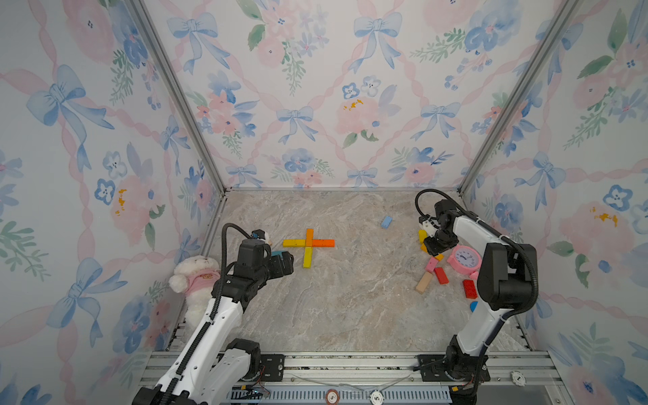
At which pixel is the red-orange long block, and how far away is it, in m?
(316, 242), 1.022 m
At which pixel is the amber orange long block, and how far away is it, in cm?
(310, 236), 104.8 cm
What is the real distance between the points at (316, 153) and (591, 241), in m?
0.930
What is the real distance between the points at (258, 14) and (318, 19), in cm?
17.6
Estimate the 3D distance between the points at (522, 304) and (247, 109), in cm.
101.5
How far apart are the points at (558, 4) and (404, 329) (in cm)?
105.9
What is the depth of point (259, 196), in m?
1.200
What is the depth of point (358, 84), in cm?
89.2
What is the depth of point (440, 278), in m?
0.934
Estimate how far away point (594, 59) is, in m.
0.651
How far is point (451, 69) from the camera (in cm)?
85.0
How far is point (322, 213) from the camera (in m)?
1.137
